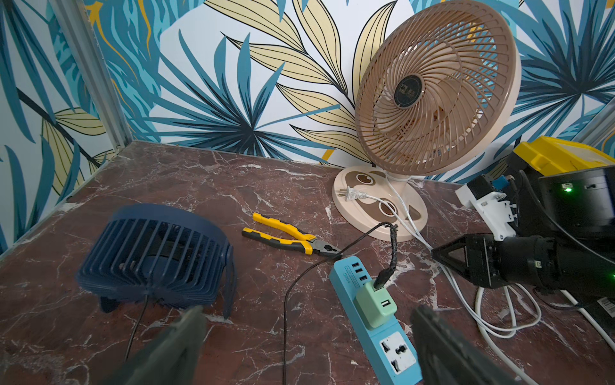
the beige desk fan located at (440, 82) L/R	right
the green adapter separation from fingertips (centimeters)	19.4
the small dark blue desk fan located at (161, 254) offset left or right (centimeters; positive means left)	13.5
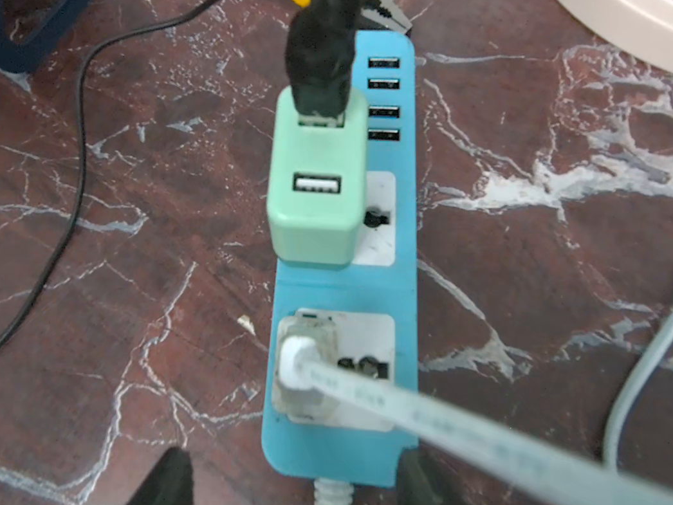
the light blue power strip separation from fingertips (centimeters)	4.3
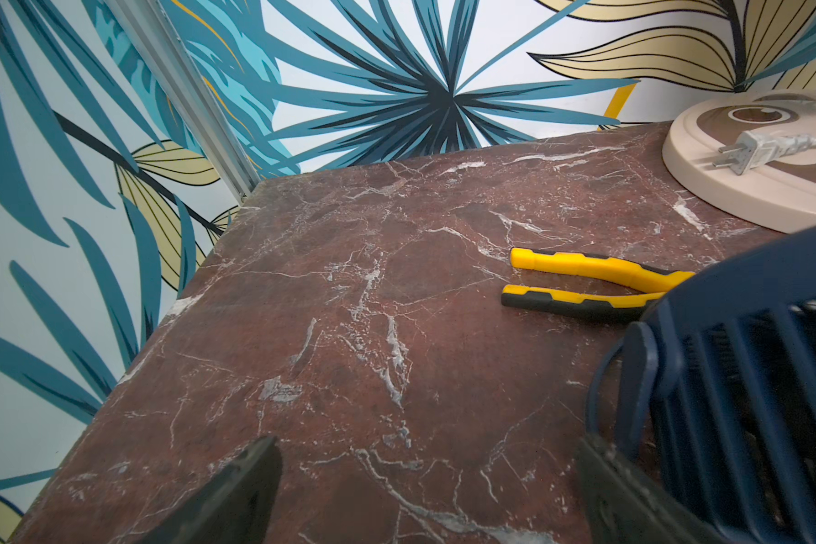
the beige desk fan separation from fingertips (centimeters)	32.9
